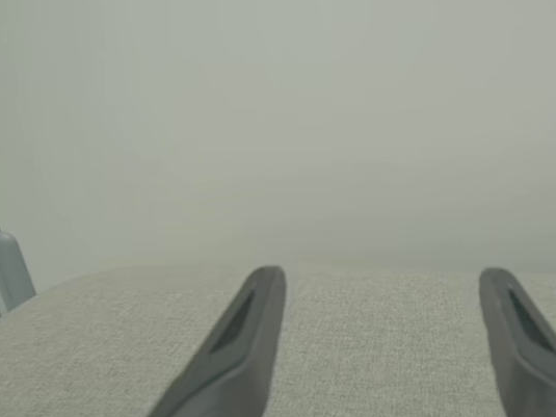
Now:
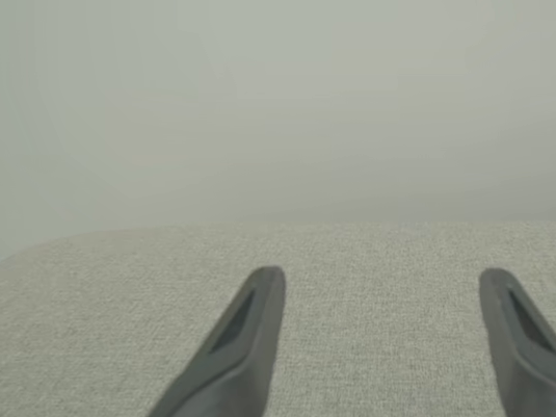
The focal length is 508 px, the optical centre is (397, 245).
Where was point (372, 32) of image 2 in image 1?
[412, 80]
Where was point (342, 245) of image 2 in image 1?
[379, 295]
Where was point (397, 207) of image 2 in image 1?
[428, 249]
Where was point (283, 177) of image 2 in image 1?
[317, 215]
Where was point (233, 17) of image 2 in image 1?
[278, 61]
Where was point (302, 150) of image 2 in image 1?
[338, 190]
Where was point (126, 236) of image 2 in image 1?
[166, 273]
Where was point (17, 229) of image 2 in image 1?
[55, 253]
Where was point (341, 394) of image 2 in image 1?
out of view
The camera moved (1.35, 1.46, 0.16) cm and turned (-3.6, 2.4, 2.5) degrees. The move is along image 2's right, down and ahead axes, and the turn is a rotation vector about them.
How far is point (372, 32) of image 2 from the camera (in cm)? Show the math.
Match in image 1: (412, 80)
Lens distortion: small
Without the rotation = (412, 80) rotated by (3.6, -2.4, -2.5) degrees = (383, 44)
Disparity in y = 44 − 32 = 12 px
Pixels from centre = 44 − 245 = -201 px
Depth = (focal length × move down − pixels from centre × move ahead) ÷ disparity = (508 × 1.46 − (-201) × 0.16) ÷ 12 = (741.68 − (-32.16)) ÷ 12 = 773.84 ÷ 12 = 64.5 cm
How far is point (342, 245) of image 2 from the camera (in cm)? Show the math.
Match in image 1: (379, 295)
Lens distortion: small
Without the rotation = (379, 295) rotated by (3.6, -2.4, -2.5) degrees = (359, 264)
Disparity in y = 264 − 245 = 19 px
Pixels from centre = 264 − 245 = 19 px
Depth = (focal length × move down − pixels from centre × move ahead) ÷ disparity = (508 × 1.46 − 19 × 0.16) ÷ 19 = (741.68 − 3.04) ÷ 19 = 738.64 ÷ 19 = 38.9 cm
